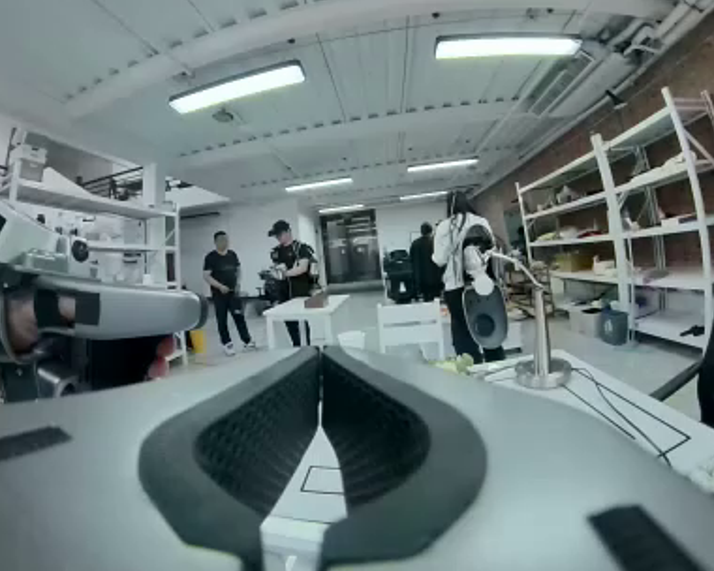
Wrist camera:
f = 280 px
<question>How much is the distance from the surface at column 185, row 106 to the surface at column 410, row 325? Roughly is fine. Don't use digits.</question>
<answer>Two hundred forty centimetres.</answer>
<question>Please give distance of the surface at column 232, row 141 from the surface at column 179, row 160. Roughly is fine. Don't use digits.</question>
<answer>Ninety-six centimetres.</answer>
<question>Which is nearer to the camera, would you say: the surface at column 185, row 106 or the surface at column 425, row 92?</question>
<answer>The surface at column 185, row 106.</answer>
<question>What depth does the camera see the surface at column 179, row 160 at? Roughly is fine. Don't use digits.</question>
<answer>Three hundred forty-six centimetres.</answer>
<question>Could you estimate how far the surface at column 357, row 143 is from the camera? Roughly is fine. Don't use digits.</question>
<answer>Three hundred eighty-nine centimetres.</answer>
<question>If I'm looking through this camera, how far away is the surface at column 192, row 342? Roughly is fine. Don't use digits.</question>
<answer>Three hundred sixty-seven centimetres.</answer>
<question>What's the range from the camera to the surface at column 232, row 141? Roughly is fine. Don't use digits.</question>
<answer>Three hundred thirty-three centimetres.</answer>
